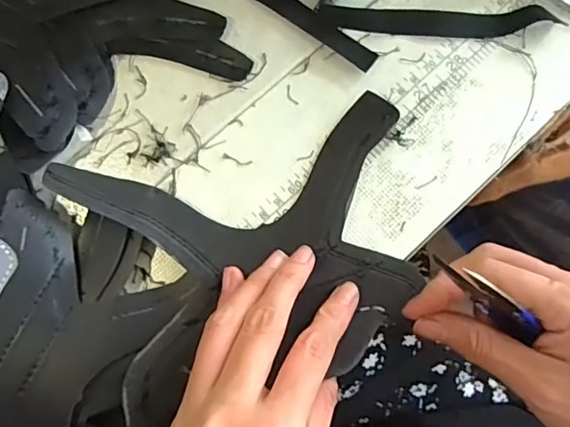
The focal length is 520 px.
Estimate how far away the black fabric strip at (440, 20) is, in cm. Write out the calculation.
Edges: (325, 20), (562, 22)
Physical size ≈ 13.1 cm
Size in the image = sqrt((562 - 325)^2 + (22 - 20)^2) = 237 px
Distance = focal length * physical size / size in the image = 520 * 13.1 / 237 = 28.7 cm
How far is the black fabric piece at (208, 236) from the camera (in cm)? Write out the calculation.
Edges: (48, 189), (397, 109)
Physical size ≈ 17.1 cm
Size in the image = sqrt((397 - 48)^2 + (189 - 109)^2) = 358 px
Distance = focal length * physical size / size in the image = 520 * 17.1 / 358 = 24.8 cm
